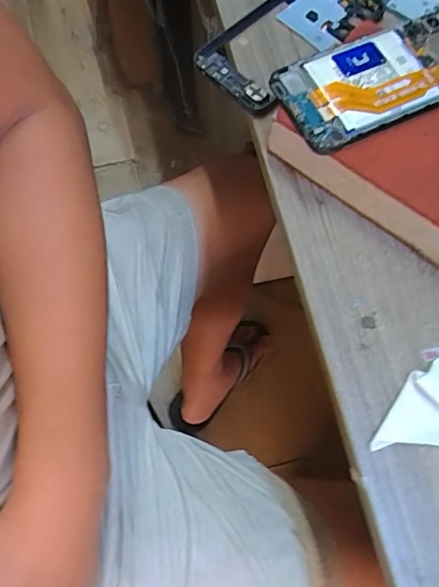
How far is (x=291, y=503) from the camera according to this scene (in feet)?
1.50

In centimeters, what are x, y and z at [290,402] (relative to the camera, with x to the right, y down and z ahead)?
(15.5, 23.8, 110.6)

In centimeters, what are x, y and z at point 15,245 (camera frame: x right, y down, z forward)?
(-12.4, -2.9, 31.5)

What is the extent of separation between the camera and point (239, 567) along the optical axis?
0.41 meters

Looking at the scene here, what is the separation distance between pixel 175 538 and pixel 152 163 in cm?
98.7

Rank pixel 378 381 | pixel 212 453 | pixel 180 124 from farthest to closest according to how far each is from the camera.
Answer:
pixel 180 124
pixel 212 453
pixel 378 381

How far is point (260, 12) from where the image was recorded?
0.43 m

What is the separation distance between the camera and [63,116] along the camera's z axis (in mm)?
339

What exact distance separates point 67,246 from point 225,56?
0.698 ft

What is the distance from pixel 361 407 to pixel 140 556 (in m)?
0.23

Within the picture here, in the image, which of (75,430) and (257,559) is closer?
(75,430)

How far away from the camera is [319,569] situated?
1.370 feet

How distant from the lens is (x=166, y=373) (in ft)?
3.56

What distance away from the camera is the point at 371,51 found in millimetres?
356

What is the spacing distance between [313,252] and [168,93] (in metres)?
0.99

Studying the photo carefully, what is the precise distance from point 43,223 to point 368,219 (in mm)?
216

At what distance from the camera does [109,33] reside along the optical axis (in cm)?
125.2

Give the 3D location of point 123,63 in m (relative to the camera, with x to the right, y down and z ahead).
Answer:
(-0.237, -0.566, 1.288)

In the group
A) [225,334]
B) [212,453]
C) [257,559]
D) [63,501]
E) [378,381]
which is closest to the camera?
[63,501]

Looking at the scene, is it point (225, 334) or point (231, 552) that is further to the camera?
point (225, 334)

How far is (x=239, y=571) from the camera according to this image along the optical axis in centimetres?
40.7

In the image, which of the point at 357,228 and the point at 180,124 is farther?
the point at 180,124

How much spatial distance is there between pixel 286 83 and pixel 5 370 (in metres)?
0.26
